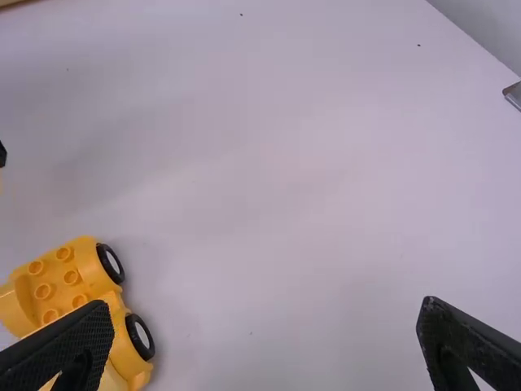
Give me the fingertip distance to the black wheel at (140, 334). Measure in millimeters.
I estimate 114 mm.
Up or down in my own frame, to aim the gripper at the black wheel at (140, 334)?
It's down.
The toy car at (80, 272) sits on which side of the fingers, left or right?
Left, I think.
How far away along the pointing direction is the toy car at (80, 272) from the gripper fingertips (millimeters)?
70 mm more.
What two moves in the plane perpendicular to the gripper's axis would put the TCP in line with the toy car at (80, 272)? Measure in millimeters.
It's 102 mm to the left and 41 mm down in the gripper's frame.
